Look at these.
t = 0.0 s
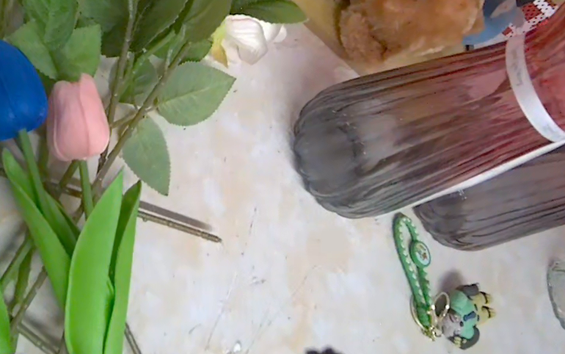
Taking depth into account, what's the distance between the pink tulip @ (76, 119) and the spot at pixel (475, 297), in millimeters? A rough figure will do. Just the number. 409
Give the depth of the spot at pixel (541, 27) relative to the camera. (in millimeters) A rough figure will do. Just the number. 319
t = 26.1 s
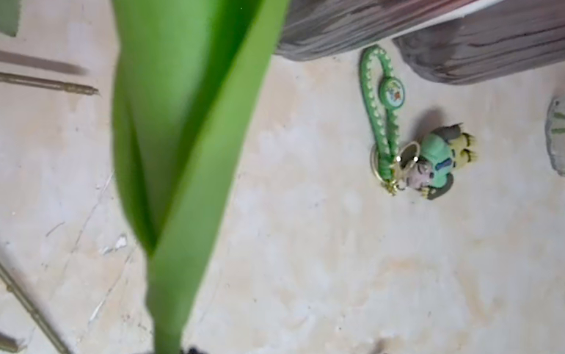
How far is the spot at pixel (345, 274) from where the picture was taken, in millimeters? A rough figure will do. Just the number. 360
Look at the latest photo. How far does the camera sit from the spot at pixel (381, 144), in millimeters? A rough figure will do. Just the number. 370
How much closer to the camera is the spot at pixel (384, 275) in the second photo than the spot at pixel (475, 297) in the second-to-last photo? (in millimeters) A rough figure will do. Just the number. 132
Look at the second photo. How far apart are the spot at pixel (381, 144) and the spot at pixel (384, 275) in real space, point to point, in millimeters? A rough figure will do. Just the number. 87
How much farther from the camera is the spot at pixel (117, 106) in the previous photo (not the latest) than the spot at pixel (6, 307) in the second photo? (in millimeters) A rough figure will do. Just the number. 94
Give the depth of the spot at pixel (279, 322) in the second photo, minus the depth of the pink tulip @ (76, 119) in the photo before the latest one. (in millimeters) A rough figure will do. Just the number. 80
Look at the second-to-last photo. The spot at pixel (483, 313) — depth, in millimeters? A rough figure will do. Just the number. 523
